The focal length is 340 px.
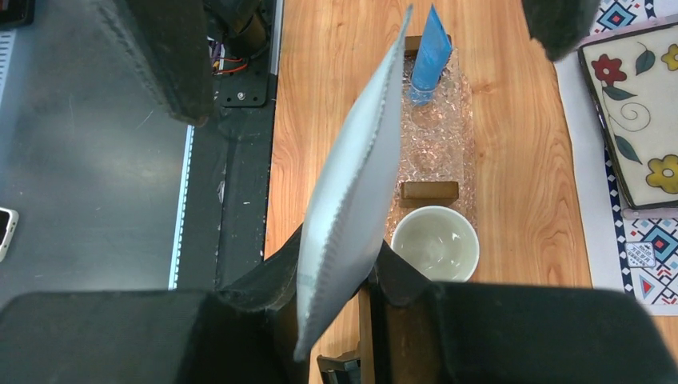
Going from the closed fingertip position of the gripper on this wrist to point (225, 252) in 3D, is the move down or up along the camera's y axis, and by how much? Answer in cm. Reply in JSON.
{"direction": "down", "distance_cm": 6.6}

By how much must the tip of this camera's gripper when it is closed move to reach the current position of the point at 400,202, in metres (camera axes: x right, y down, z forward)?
(0.085, -0.002, 0.273)

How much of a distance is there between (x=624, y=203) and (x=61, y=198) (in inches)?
30.18

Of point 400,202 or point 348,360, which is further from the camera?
point 400,202

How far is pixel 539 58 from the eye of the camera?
0.451m

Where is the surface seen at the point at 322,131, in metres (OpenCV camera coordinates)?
(-0.018, -0.081, 0.477)

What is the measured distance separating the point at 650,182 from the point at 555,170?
96mm

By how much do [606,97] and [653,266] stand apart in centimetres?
20.4

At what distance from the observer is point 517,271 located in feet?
1.347

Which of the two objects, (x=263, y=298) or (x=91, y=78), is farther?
(x=91, y=78)

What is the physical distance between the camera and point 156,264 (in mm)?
473

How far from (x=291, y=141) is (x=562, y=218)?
0.359 m

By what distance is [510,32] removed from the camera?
46.2 centimetres

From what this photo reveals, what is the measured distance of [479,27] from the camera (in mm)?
470

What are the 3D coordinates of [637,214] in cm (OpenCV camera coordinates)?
(35.0, 2.8, 39.4)

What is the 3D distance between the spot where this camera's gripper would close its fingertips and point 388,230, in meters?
0.296

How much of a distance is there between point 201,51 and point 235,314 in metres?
0.061

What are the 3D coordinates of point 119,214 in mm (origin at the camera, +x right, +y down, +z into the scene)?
(-314, 36, 495)

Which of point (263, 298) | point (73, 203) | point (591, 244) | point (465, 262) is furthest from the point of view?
point (73, 203)

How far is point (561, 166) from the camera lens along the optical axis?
424 mm

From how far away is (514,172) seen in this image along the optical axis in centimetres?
43.1

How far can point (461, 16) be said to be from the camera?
477mm

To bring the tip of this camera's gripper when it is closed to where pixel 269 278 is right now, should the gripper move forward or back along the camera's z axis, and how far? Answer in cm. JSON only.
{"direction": "back", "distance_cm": 6.3}

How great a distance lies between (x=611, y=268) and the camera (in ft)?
1.298

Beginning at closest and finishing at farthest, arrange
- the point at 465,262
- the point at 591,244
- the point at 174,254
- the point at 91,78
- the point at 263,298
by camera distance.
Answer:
the point at 263,298 → the point at 465,262 → the point at 591,244 → the point at 174,254 → the point at 91,78

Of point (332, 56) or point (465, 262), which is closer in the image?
point (465, 262)

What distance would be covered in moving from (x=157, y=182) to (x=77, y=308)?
1.694 ft
